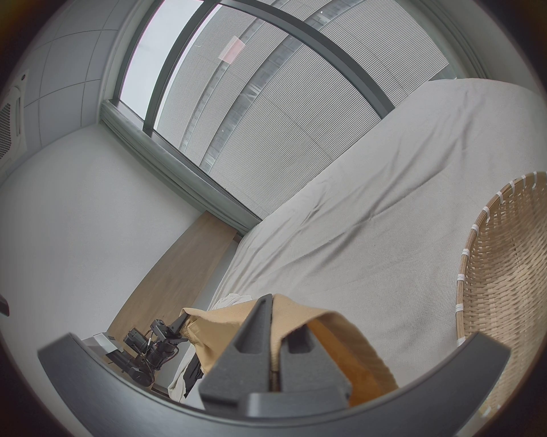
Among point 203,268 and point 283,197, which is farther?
point 283,197

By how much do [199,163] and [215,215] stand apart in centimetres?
54.1

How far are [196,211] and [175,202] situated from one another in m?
0.237

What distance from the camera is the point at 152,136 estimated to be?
3.787 ft

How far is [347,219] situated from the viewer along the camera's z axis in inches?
16.28

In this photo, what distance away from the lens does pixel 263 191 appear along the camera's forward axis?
4.254 ft

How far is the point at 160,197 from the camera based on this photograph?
4.035 ft

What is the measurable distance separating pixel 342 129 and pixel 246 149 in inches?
29.27

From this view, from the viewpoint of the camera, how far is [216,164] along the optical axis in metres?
1.264

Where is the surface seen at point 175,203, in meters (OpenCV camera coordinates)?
(-0.969, -0.151, 1.306)

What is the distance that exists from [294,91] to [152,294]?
65.52 inches

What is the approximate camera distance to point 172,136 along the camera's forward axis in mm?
1206

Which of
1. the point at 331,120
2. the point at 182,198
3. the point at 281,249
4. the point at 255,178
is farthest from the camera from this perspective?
the point at 182,198

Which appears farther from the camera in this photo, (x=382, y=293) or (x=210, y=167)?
(x=210, y=167)

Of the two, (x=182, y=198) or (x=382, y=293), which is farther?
(x=182, y=198)

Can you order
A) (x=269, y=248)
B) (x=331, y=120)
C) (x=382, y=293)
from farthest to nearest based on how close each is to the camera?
(x=331, y=120) > (x=269, y=248) > (x=382, y=293)

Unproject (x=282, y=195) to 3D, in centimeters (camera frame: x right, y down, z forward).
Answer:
(8.5, -20.7, 126.6)

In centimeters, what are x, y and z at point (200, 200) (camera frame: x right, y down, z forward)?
(-68.5, -17.4, 132.2)

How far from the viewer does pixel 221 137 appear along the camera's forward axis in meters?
1.113

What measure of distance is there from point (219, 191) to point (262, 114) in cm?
74.3

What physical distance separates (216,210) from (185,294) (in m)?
0.784

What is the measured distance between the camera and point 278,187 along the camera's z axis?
124.0cm

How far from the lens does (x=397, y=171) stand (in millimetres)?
347
